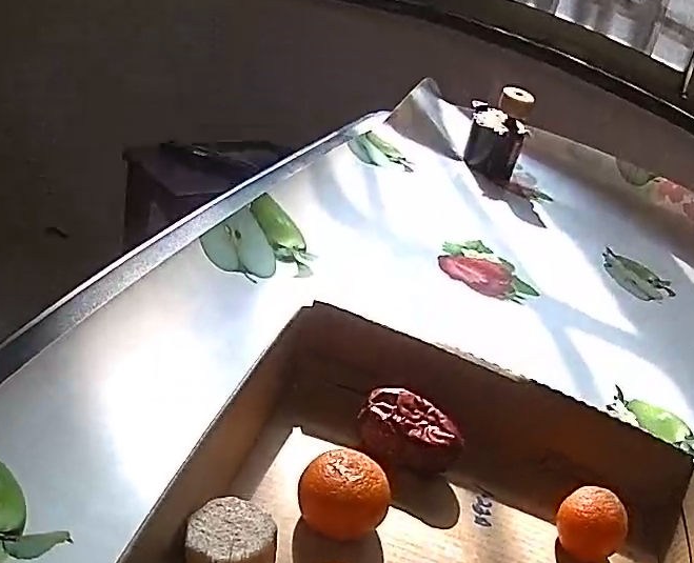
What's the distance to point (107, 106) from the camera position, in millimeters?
Close to 1578 millimeters.
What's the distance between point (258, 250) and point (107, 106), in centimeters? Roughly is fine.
Around 140 centimeters.
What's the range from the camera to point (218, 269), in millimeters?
It's about 338 millimeters away.
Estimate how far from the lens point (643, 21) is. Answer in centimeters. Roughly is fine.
Roughly 128 centimeters.
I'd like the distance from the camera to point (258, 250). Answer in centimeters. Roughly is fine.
Around 37 centimeters.
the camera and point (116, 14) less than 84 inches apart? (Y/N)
Y.
